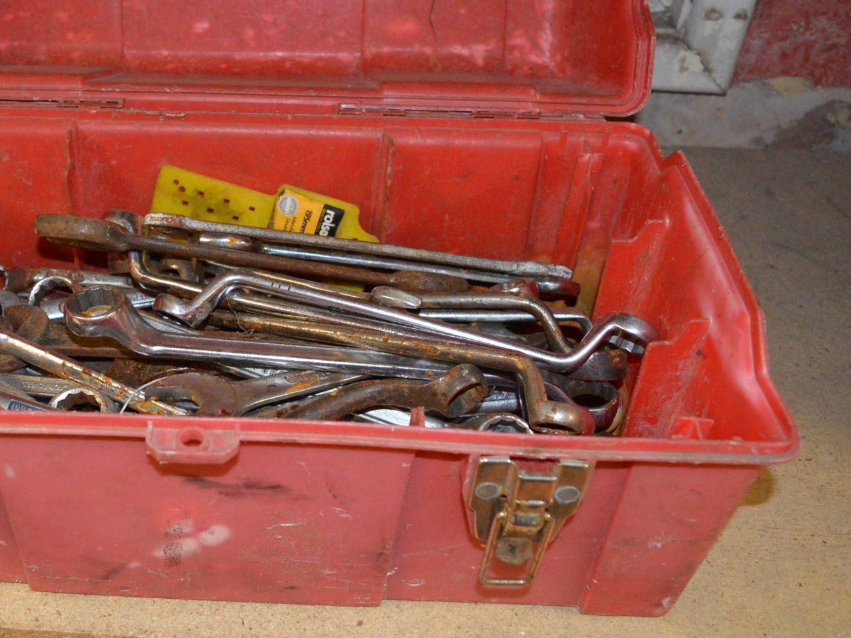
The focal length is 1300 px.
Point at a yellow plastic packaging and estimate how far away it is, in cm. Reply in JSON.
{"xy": [254, 204], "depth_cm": 74.3}
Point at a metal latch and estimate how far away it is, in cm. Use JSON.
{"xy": [522, 512], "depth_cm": 53.7}
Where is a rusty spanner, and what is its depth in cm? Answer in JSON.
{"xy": [169, 247], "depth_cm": 69.7}
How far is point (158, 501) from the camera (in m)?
0.559
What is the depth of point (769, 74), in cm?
93.3
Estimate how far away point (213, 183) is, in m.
0.736
